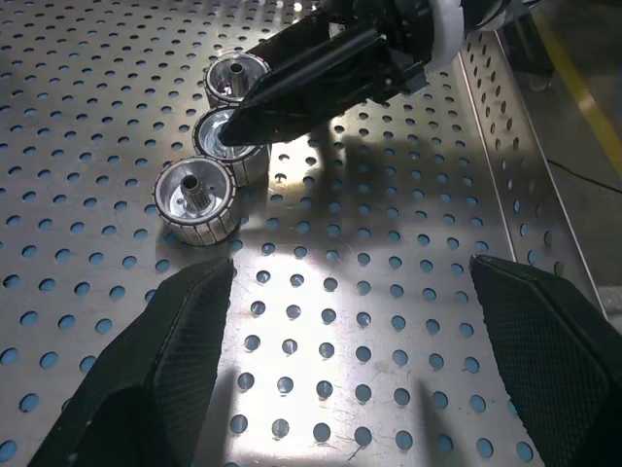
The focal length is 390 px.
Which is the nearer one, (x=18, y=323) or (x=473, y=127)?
(x=18, y=323)

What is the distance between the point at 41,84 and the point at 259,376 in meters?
0.23

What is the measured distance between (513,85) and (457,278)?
0.13 meters

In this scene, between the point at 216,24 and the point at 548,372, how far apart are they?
317mm

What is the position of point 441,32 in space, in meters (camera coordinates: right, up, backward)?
(0.057, 0.088, -0.163)

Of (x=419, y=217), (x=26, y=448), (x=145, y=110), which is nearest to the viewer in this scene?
(x=26, y=448)

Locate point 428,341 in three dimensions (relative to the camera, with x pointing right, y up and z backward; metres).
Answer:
(0.049, -0.045, -0.158)

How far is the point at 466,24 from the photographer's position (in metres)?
0.17

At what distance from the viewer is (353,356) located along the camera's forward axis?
0.15 m

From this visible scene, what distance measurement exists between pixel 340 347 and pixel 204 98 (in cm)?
17.8

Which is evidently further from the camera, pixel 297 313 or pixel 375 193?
pixel 375 193

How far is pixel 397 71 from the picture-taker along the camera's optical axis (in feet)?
0.53

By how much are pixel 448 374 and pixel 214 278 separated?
110 millimetres

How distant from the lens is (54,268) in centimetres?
16.5

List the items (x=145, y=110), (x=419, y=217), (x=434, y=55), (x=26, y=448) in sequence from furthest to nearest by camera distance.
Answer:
(x=145, y=110) → (x=419, y=217) → (x=434, y=55) → (x=26, y=448)

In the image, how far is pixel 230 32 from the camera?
0.29m

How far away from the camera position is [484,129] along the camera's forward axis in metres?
0.24

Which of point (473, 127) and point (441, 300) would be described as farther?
point (473, 127)

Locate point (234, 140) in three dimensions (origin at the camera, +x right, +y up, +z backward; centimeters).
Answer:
(-3.5, 4.2, -17.0)

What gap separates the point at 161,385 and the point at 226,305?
1.46 inches

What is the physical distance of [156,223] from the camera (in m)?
0.18

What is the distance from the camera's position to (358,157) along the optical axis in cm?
22.0

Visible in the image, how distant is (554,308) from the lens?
7.0 cm
